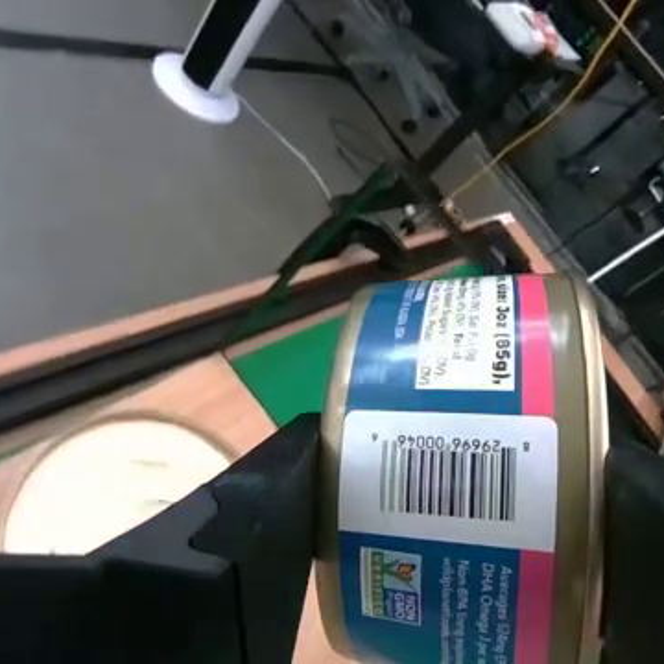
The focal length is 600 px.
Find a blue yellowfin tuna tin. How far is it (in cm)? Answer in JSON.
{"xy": [462, 460], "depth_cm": 8.7}
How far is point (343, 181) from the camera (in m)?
2.123
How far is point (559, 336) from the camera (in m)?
0.094
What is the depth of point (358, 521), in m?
0.090
